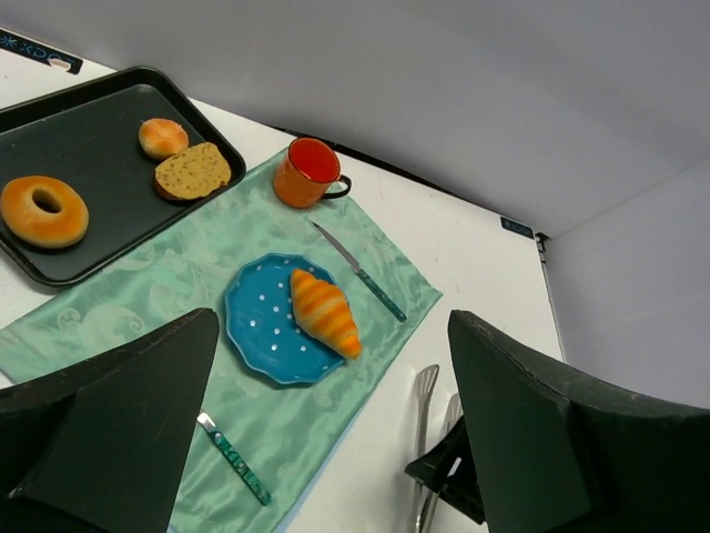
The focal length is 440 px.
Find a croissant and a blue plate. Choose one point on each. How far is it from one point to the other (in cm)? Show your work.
Croissant: pixel (322, 311), depth ~ 60.8 cm
Blue plate: pixel (264, 332), depth ~ 60.8 cm
Gap across the image ~ 8.6 cm
Depth gap = 60.8 - 60.8 = 0.0 cm
Straight-line distance = sqrt(gap across the image**2 + depth gap**2) = sqrt(8.6**2 + 0.0**2) = 8.6 cm
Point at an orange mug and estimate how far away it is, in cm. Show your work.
Pixel: (308, 169)
Opposite edges: (273, 182), (338, 162)
Apparent span = sqrt((338 - 273)**2 + (182 - 162)**2) = 68 px
True span ~ 11.2 cm
Distance = focal length * true span / apparent span = 440 * 11.2 / 68 = 72.5 cm
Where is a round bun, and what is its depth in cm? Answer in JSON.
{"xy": [42, 210], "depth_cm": 50.9}
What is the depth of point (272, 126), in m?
0.812
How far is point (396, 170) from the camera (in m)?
0.915
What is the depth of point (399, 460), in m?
0.640
